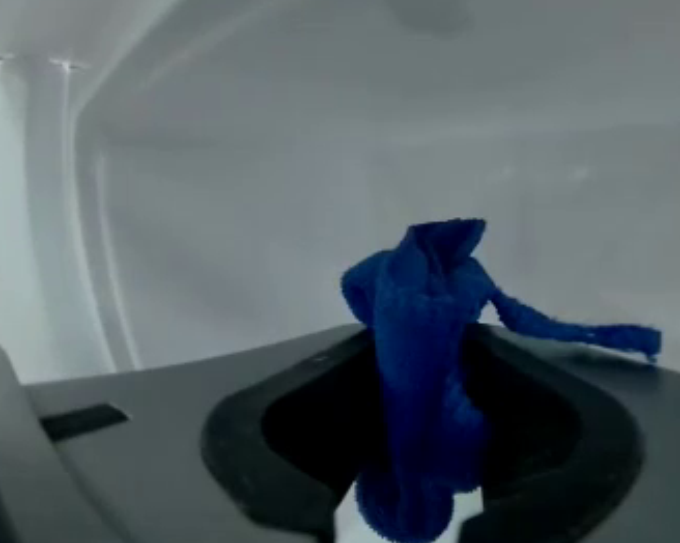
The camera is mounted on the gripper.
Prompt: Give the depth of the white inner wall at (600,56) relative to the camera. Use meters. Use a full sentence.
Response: The camera sees the white inner wall at (600,56) at a depth of 0.090 m.

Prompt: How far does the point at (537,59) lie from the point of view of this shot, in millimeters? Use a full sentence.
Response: The point at (537,59) has a depth from the camera of 107 mm.

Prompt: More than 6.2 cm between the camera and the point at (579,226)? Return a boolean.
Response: true

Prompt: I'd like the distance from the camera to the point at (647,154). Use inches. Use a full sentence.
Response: The camera sees the point at (647,154) at a depth of 3.8 in.

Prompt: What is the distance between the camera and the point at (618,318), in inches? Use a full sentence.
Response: The distance between the lens and the point at (618,318) is 5.3 in.

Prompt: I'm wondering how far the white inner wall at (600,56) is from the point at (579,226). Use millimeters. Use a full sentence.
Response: A string stretched from the point at (579,226) to the white inner wall at (600,56) would measure 90 mm.

